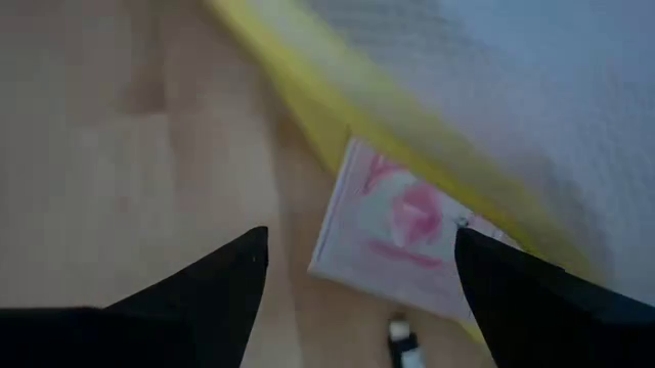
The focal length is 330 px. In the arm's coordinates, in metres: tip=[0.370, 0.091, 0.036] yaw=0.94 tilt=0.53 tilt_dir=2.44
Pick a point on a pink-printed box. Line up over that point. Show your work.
Pink-printed box: at (394, 220)
Where the gripper would land: (351, 242)
Gap right in the image ~ 0.017 m
Gap up in the image ~ 0.009 m
Image right, in the arm's axes = (cos(yaw), sin(yaw)) = (cos(0.94), sin(0.94)) = (0.590, 0.808)
Image up, in the arm's axes = (-sin(yaw), cos(yaw)) = (-0.808, 0.590)
Move = gap right * image right + gap up * image up = 0.017 * (0.590, 0.808) + 0.009 * (-0.808, 0.590) = (0.003, 0.019) m
Target = tip + move = (0.370, 0.091) + (0.003, 0.019) = (0.373, 0.110) m
Length of the move = sqrt(0.003**2 + 0.019**2) = 0.019 m
Already lined up (within 0.02 m)? 0.019 < 0.02, so yes
